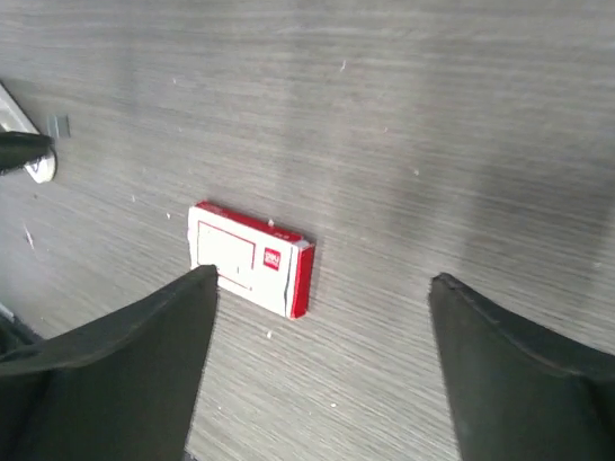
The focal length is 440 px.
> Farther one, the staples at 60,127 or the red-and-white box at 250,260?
the staples
